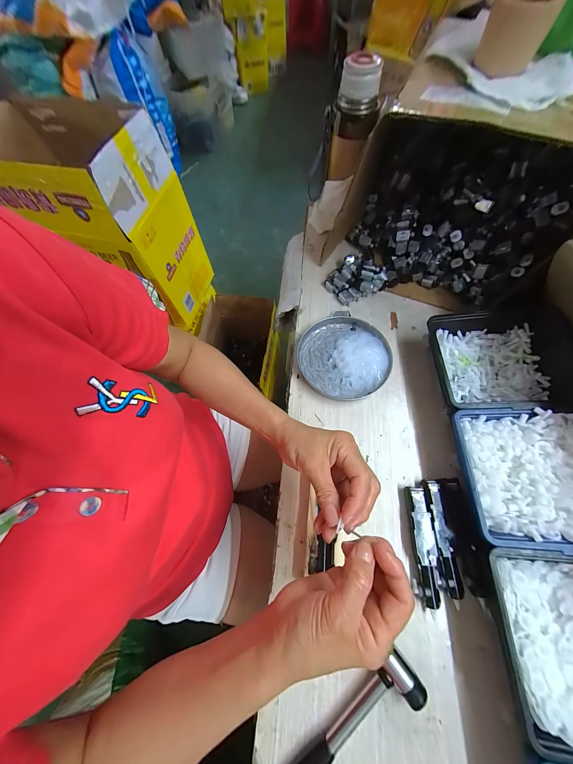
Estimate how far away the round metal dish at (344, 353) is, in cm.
39.2
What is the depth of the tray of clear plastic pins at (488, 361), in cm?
35.6
